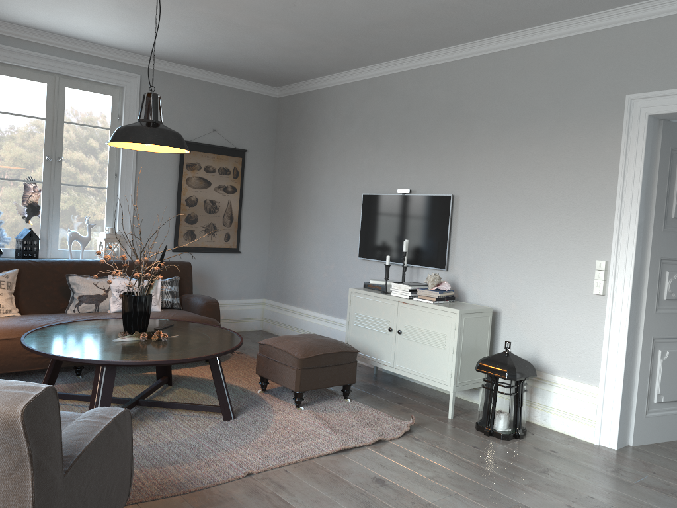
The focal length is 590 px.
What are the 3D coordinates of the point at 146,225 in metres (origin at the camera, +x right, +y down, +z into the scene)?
(-1.90, -0.24, 5.80)

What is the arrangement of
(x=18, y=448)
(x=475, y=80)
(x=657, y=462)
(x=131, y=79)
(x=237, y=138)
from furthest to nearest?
(x=237, y=138), (x=131, y=79), (x=475, y=80), (x=657, y=462), (x=18, y=448)

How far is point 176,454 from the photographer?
10.2 feet

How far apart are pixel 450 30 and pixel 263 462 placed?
320 centimetres

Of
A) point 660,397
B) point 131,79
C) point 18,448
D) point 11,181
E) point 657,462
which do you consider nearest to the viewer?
point 18,448

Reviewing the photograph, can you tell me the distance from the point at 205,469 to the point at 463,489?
1.30 metres

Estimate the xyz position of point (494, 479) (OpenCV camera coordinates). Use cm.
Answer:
(82, 121, 309)

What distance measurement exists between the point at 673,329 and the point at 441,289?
1514 millimetres

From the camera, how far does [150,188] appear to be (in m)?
5.80

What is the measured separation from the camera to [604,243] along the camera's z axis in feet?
12.3

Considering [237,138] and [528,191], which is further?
[237,138]

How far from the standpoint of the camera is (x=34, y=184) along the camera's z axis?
17.0 ft

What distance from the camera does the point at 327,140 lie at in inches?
234

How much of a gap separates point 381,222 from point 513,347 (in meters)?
1.65

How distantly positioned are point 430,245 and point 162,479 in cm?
281

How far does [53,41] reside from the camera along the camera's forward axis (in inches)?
201

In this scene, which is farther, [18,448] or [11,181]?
[11,181]

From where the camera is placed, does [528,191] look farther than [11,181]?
No

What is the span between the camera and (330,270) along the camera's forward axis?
586 centimetres

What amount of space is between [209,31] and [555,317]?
134 inches

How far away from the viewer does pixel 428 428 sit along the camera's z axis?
379cm

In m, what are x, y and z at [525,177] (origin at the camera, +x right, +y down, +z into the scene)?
(1.34, -0.52, 4.20)

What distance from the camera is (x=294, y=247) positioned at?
6.35 meters
